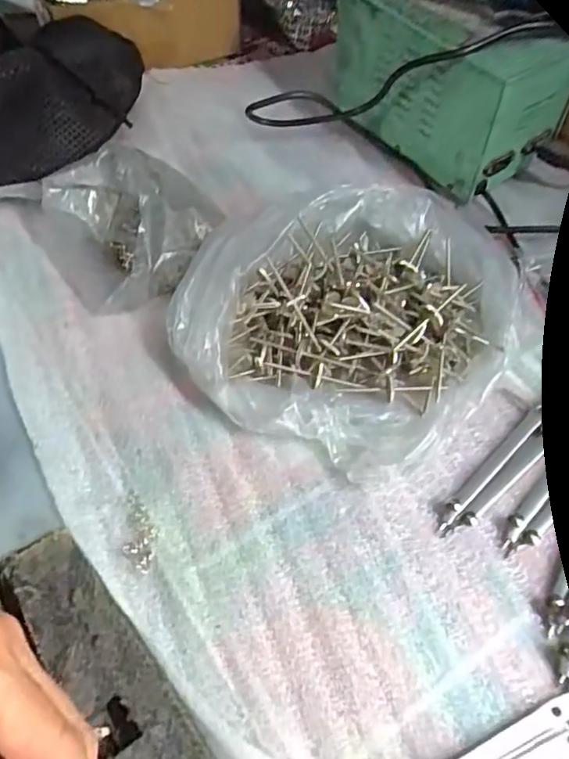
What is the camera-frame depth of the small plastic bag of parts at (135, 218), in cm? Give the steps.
Opposite edges: (53, 265), (203, 192)
Real span across the line of sight ~ 11.0 cm
Span in pixels = sqrt((203 - 53)**2 + (265 - 192)**2) = 167 px
Focal length ~ 610 px
Depth = focal length * real span / span in pixels = 610 * 11.0 / 167 = 40.2 cm
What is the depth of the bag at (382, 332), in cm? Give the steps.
Opposite edges: (167, 314), (517, 314)
Real span across the line of sight ~ 20.7 cm
Span in pixels = 517 - 167 = 350 px
Depth = focal length * real span / span in pixels = 610 * 20.7 / 350 = 36.1 cm
